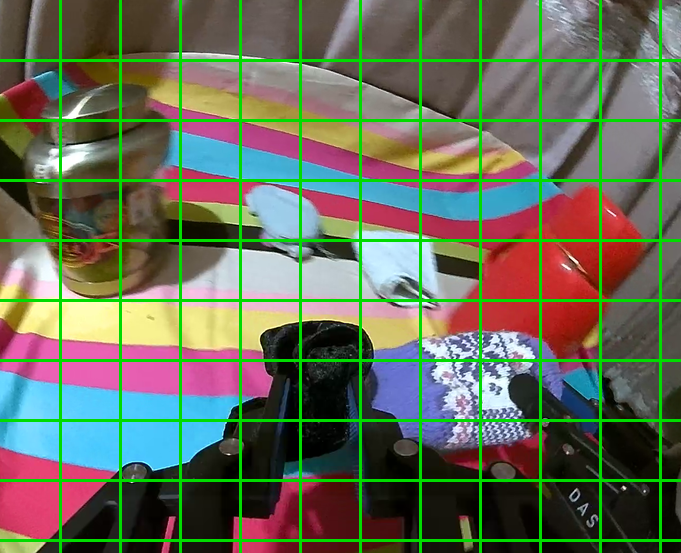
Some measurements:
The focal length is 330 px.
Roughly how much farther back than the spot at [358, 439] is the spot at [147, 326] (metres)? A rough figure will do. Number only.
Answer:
0.16
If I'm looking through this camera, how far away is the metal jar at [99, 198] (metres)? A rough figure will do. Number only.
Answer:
0.18
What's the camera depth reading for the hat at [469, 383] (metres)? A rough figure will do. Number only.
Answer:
0.16
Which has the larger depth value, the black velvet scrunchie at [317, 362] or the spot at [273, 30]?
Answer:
spot at [273, 30]
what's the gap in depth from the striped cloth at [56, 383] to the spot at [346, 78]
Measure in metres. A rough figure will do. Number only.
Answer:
0.29
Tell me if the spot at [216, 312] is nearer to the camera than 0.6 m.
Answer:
yes
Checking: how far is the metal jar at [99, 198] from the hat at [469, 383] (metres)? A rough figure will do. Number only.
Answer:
0.27
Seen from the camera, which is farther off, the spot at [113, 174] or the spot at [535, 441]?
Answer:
spot at [535, 441]
